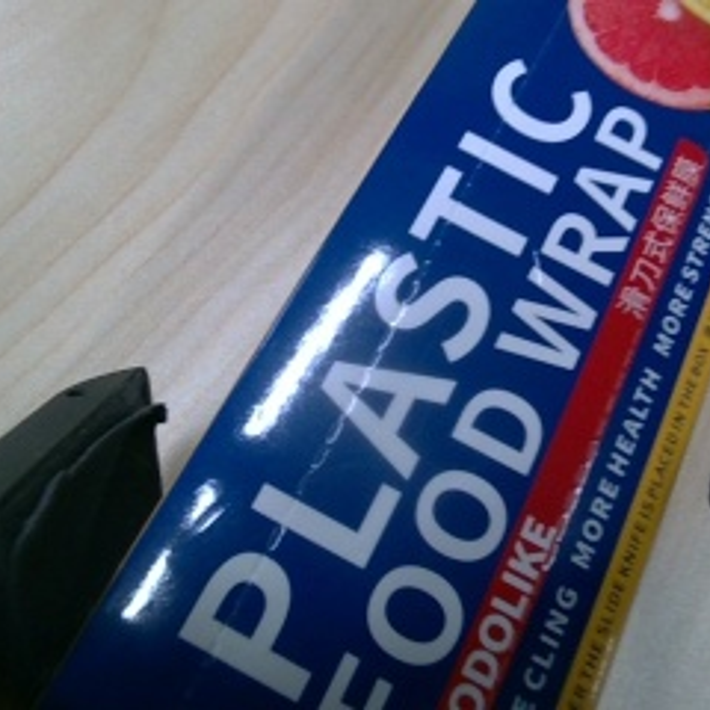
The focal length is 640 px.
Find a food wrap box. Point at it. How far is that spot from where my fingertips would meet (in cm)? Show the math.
Where the fingertips would meet: pixel (427, 397), depth ≈ 11.4 cm
Food wrap box: pixel (389, 557), depth ≈ 7.0 cm
Forward = object depth - fingertip depth = 7.0 - 11.4 = -4.4 cm
Right of the fingertips ≈ -0.8 cm
Down from the fingertips ≈ 1.5 cm
Straight-line distance = √(forward² + right² + down²) = √((-4.4)² + (-0.8)² + 1.5²) = 4.7 cm
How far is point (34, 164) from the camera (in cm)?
12.9
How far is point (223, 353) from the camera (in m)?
0.125
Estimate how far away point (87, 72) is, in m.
0.136
